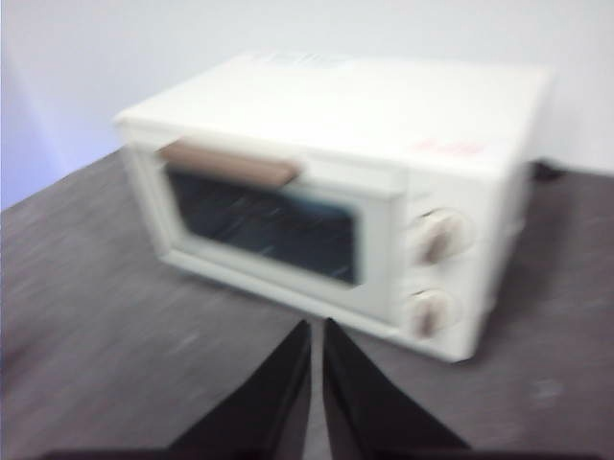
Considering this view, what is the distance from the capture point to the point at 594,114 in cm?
58.6

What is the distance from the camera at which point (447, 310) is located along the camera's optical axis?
0.34 meters

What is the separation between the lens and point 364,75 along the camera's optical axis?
17.42 inches

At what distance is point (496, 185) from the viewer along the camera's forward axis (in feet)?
0.86

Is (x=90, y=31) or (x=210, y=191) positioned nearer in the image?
(x=210, y=191)

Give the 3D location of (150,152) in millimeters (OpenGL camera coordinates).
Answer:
(-161, 75, -426)

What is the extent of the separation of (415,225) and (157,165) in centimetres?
26.8

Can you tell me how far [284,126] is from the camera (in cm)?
35.6

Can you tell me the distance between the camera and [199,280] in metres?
0.53

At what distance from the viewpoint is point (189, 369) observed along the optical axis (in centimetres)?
42.0

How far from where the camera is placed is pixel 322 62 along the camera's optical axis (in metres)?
0.49

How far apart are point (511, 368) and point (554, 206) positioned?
0.28 metres

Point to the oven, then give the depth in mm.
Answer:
(385,105), 366 mm

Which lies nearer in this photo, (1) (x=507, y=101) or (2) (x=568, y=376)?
(1) (x=507, y=101)

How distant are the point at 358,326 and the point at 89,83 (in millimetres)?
919

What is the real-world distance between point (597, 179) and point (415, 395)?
17.44 inches

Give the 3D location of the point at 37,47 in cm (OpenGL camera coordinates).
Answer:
(-65.1, 42.7, -101.8)

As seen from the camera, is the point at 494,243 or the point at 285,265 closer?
the point at 494,243
